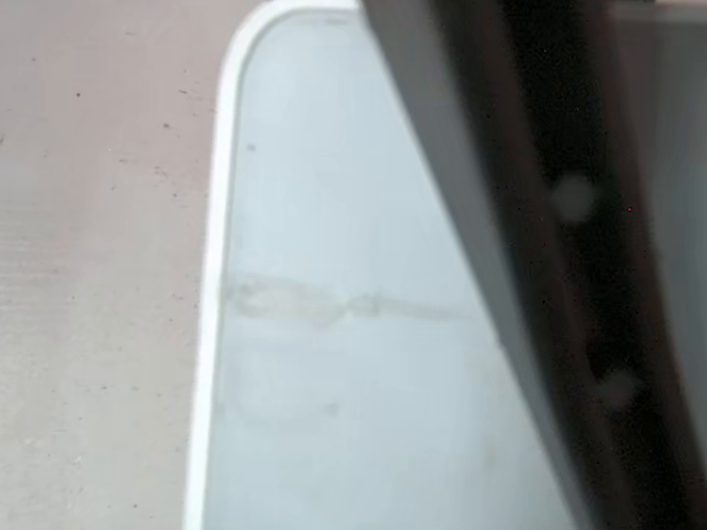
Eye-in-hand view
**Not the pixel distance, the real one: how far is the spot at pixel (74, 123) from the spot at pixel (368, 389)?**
The Euclidean distance from the spot at pixel (74, 123) to the spot at pixel (368, 389) measures 26.7 cm.

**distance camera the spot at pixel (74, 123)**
The distance between the lens and the spot at pixel (74, 123) is 31.5 cm.

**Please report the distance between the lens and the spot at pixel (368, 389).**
The camera is separated from the spot at pixel (368, 389) by 8.4 cm.

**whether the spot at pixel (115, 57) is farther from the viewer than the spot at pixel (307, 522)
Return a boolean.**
True

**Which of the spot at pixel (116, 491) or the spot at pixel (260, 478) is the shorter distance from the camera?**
Between the spot at pixel (116, 491) and the spot at pixel (260, 478), the one that comes first in depth is the spot at pixel (260, 478).

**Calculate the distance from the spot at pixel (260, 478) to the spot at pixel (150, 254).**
A string stretched from the spot at pixel (260, 478) to the spot at pixel (150, 254) would measure 23.1 cm.

